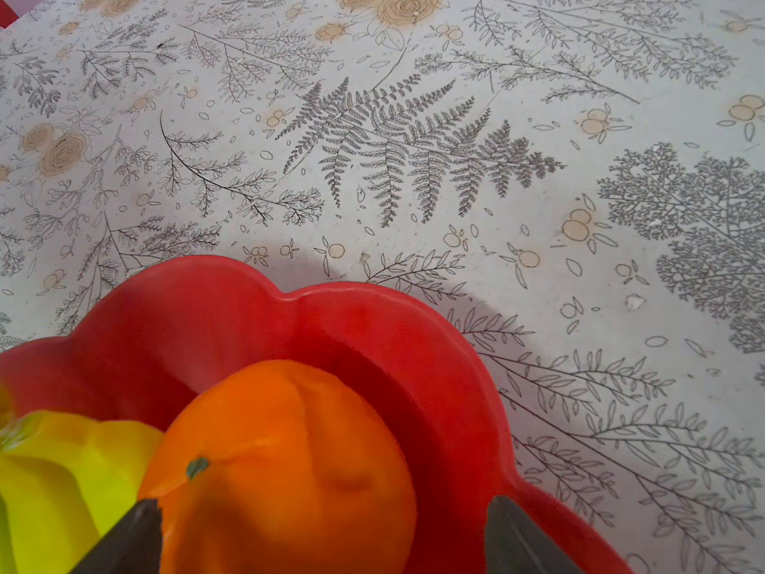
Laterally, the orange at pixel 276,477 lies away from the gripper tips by 1.0 cm left.
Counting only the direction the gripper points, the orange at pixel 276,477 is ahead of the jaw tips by 1.4 cm.
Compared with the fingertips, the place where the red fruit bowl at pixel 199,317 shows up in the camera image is higher.
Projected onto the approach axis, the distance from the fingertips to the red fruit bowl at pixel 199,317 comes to 8.5 cm.
